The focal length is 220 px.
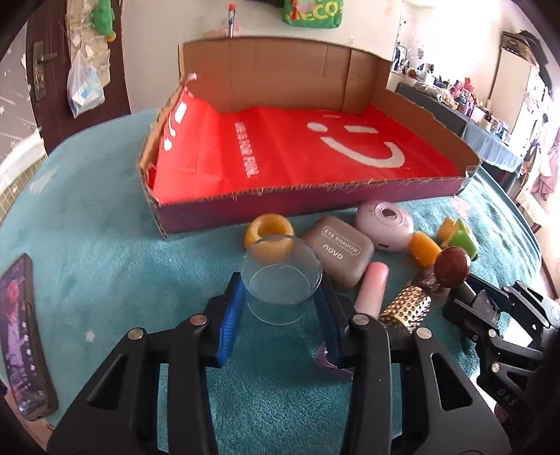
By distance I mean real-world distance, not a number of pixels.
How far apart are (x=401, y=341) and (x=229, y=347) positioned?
0.221 ft

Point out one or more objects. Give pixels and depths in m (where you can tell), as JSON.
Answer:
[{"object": "cardboard box", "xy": [413, 116], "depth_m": 0.273}, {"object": "clear cup", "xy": [281, 277]}, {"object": "teal table", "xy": [105, 252], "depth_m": 0.134}, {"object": "yellow ring", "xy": [266, 232]}, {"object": "brown eye shadow case", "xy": [337, 250], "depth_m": 0.137}, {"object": "red bag", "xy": [297, 147], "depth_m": 0.248}]

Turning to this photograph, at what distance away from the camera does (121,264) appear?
130mm

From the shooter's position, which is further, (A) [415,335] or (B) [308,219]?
(B) [308,219]

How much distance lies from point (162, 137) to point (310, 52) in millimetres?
292

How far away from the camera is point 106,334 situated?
0.094 m

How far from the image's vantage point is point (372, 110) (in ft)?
1.192

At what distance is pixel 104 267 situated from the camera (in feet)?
0.412

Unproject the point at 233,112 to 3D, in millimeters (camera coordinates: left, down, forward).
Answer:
(75, -190, 328)

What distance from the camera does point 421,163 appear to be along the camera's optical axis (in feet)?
0.856

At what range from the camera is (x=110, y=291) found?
11.5 cm

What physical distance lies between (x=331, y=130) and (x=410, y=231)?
8.73 inches

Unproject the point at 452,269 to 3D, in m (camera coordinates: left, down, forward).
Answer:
(-0.104, 0.027, 0.096)

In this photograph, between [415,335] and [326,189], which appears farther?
[326,189]

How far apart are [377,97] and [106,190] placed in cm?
47.1

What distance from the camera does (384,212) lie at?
15.9 cm

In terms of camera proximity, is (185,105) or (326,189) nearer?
(326,189)

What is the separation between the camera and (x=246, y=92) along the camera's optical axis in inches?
12.14
